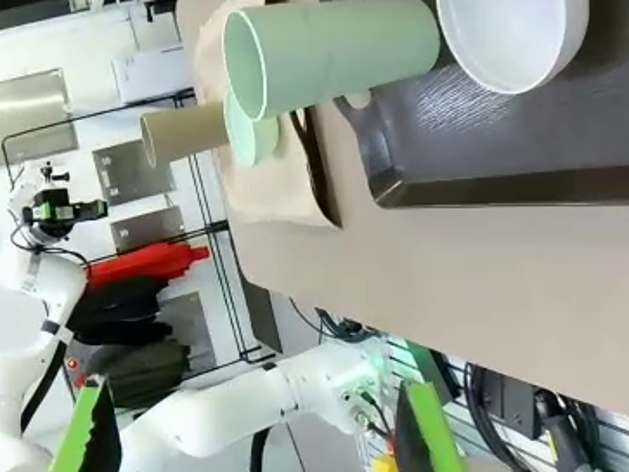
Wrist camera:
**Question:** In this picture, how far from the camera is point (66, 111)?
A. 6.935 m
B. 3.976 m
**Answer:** B

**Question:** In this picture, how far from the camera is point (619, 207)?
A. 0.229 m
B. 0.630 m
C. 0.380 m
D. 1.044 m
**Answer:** C

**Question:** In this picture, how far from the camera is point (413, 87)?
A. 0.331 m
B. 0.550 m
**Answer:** B

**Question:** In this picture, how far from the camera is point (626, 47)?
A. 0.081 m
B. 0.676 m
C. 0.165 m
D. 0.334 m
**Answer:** D

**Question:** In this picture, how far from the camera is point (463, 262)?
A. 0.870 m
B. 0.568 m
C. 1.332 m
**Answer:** B

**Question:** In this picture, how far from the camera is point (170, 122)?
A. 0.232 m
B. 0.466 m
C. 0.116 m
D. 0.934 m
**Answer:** D

